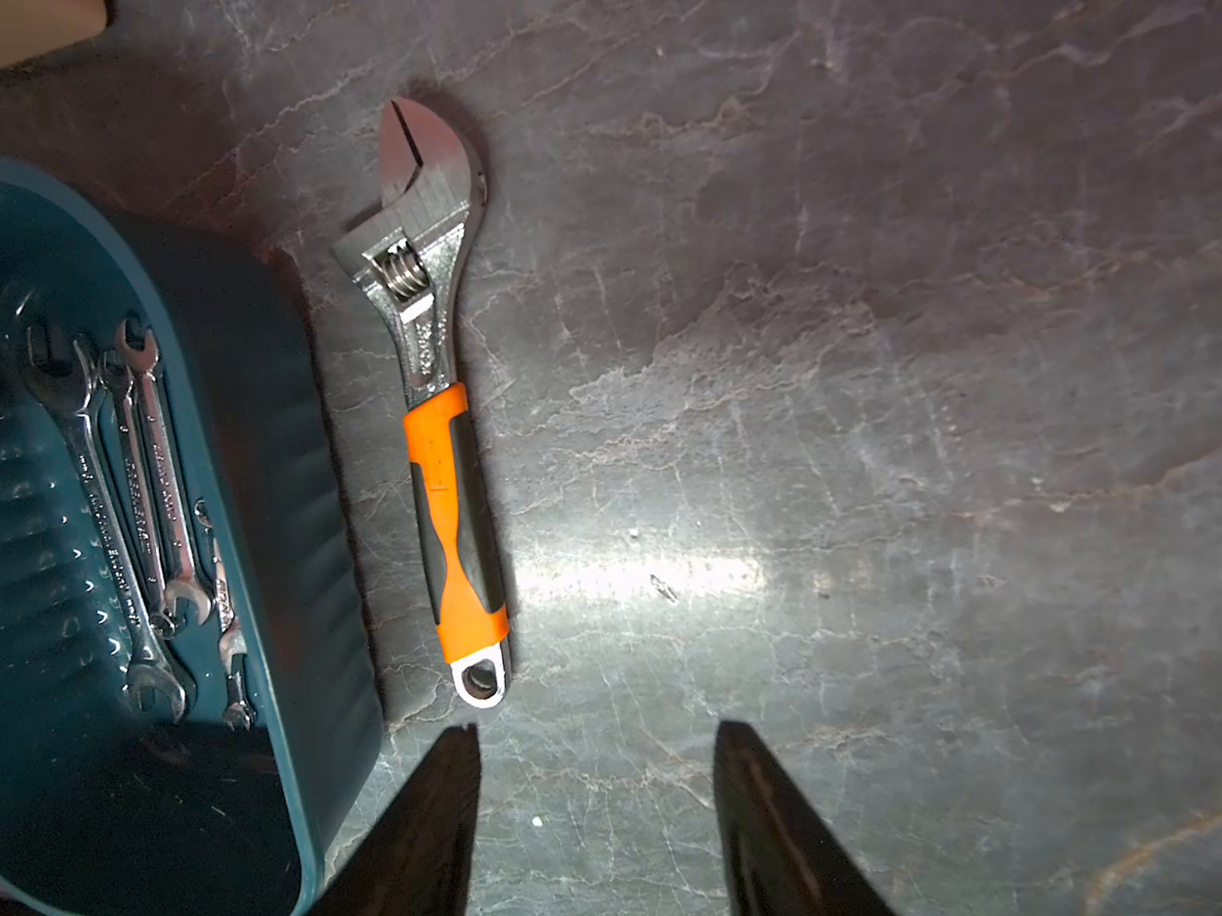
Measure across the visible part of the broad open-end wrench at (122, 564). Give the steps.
True span ~ 17.6 cm
Edges: (43, 326), (175, 721)
Span in pixels = sqrt((175 - 43)**2 + (721 - 326)**2) = 416 px
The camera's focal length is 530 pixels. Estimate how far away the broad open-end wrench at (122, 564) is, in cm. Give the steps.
Distance from the camera = focal length * true span / span in pixels = 530 * 17.6 / 416 = 22.4 cm
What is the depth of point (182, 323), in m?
0.133
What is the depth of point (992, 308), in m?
0.154
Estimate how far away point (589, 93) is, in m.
0.160
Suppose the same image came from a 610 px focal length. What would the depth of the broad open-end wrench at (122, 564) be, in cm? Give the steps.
Distance from the camera = focal length * true span / span in pixels = 610 * 17.6 / 416 = 25.8 cm
